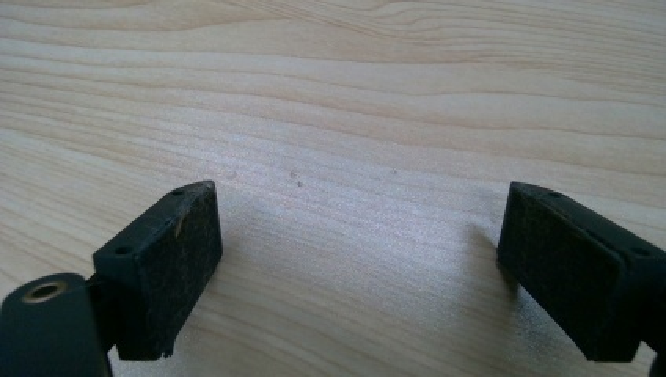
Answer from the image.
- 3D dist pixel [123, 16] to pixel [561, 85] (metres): 0.19
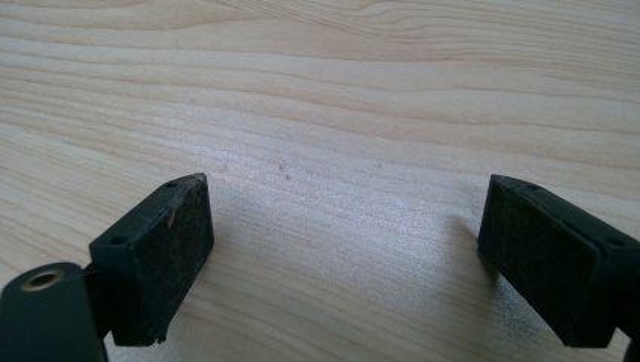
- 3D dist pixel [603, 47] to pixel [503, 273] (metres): 0.13
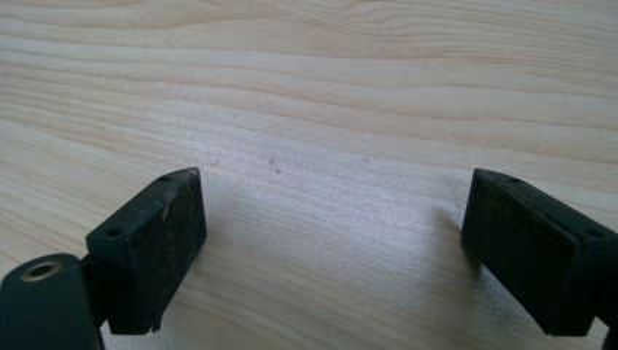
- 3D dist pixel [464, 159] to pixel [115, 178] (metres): 0.13
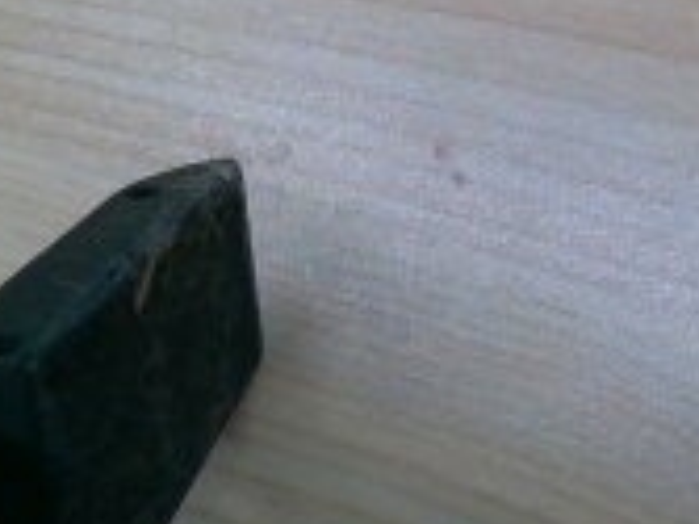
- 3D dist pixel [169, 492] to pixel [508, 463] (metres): 0.04
